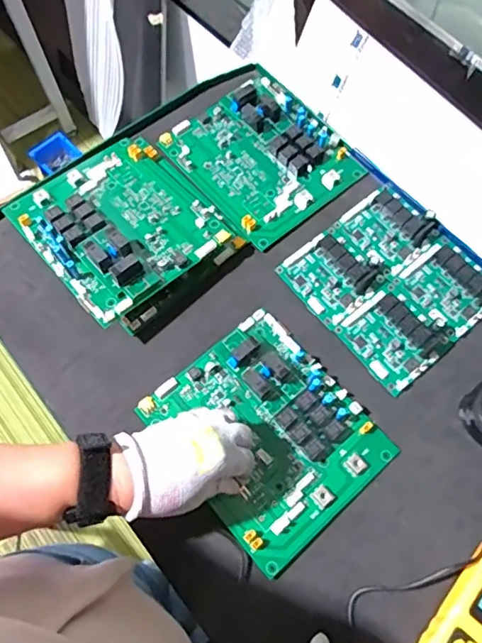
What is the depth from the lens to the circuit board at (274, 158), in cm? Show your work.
Edges: (239, 68), (347, 189)
Physical size across the line of sight ≈ 19.9 cm
Apparent size = √((347 − 239)² + (189 − 68)²) = 162 px
Focal length ≈ 510 px
Depth = focal length × physical size / apparent size = 510 × 19.9 / 162 = 62.6 cm
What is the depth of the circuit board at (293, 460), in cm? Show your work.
Edges: (198, 357), (333, 519)
Physical size across the line of sight ≈ 20.5 cm
Apparent size = √((333 − 198)² + (519 − 357)²) = 211 px
Depth = focal length × physical size / apparent size = 510 × 20.5 / 211 = 49.5 cm
